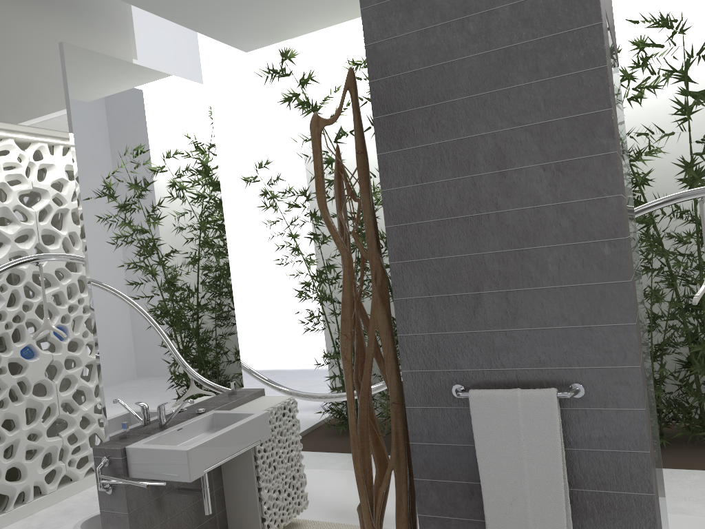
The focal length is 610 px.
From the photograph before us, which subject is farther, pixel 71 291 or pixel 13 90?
pixel 71 291

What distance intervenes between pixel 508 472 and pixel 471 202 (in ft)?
2.98

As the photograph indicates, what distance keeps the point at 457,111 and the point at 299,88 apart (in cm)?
531

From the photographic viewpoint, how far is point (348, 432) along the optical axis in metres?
6.48

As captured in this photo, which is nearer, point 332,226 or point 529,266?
point 529,266

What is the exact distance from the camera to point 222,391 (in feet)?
12.5

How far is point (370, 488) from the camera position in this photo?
248 cm

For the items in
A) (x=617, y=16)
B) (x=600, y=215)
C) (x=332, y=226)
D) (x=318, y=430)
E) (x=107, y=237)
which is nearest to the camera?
(x=600, y=215)

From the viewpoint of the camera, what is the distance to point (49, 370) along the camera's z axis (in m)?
6.51

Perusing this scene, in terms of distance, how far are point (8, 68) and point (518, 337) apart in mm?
4555

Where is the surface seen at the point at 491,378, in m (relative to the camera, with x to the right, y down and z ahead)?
(0.48, 0.39, 2.10)

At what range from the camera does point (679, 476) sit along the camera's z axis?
429 cm

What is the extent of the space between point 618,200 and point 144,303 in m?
2.45

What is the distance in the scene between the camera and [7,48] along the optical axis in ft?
15.6

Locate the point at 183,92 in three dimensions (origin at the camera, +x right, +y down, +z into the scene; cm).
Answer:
(-104, -106, 375)

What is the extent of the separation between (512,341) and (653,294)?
10.7 feet

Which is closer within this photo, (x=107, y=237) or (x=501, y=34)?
(x=501, y=34)

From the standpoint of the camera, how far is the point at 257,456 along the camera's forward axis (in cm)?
344

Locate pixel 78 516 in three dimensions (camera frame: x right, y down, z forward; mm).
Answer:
(-2168, 1989, 4826)

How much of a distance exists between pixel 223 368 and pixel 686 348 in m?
4.15

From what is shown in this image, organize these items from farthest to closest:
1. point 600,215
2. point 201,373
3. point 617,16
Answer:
point 617,16
point 201,373
point 600,215

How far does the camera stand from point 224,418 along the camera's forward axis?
3.42 m

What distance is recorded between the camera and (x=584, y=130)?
1917mm
